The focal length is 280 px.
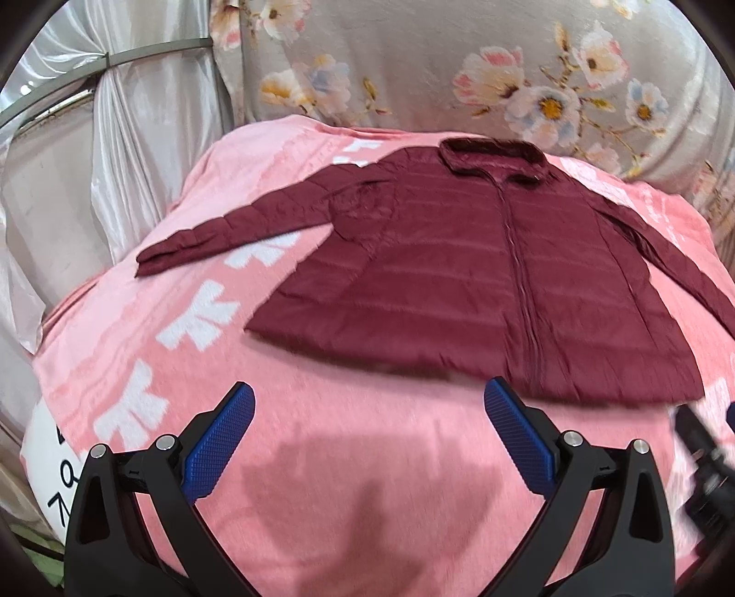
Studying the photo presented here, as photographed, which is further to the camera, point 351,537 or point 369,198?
point 369,198

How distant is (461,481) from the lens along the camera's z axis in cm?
17.1

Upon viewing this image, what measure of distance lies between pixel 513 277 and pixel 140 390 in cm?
44.0

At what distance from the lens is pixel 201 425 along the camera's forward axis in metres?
0.075

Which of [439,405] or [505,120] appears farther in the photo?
[505,120]

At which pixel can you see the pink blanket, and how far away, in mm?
(321, 459), 194 mm

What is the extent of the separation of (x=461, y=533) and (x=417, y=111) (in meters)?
0.823

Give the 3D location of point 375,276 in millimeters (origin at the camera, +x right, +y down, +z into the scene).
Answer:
(9, -24, 309)

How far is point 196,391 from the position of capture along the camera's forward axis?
0.237m

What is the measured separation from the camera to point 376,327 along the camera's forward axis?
0.802 ft

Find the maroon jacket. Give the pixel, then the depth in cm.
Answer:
(459,275), 29.3 cm

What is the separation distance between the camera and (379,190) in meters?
0.471

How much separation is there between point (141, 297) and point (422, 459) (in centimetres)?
44.3

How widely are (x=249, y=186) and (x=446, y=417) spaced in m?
0.601

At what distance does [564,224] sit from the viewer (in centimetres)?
36.9

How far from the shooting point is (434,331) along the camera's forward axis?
233 millimetres

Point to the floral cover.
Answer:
(459,59)

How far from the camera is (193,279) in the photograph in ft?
1.174

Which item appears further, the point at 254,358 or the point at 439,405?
the point at 254,358

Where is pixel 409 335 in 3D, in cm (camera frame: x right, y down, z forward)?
(3.5, 3.0, 23.2)
